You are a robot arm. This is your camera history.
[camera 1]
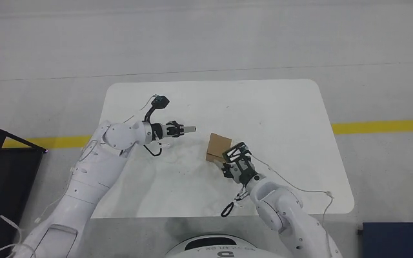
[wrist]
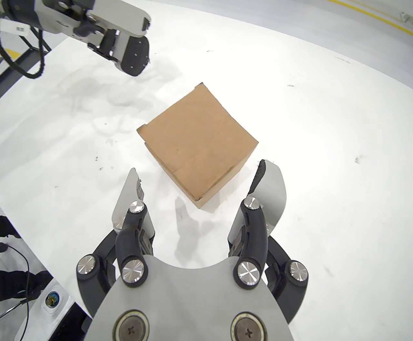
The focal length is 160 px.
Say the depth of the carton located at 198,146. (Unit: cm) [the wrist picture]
13.8 centimeters

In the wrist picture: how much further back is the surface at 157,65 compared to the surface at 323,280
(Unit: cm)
14.4 centimeters

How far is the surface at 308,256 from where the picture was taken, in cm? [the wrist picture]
17.1 centimeters

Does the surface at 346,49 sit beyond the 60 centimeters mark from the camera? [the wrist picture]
yes

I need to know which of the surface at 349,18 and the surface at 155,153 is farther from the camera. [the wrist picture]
the surface at 349,18

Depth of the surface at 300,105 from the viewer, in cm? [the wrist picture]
24.8 centimeters

